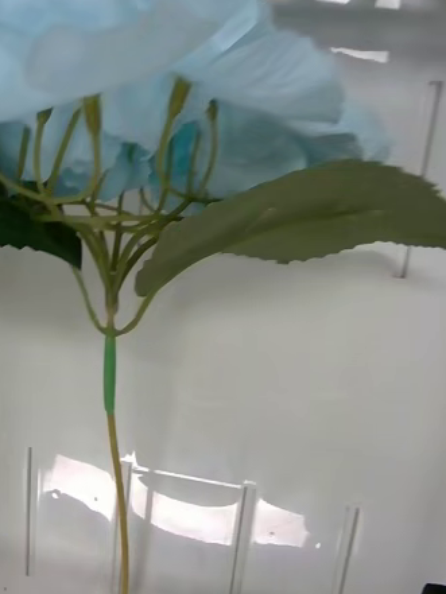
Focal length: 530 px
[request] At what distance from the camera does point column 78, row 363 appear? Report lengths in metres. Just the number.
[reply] 0.246
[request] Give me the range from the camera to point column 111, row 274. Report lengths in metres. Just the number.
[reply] 0.227
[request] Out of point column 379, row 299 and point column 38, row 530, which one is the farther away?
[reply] point column 38, row 530
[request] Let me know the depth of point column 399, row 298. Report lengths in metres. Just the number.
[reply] 0.223
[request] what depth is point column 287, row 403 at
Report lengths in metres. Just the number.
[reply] 0.234
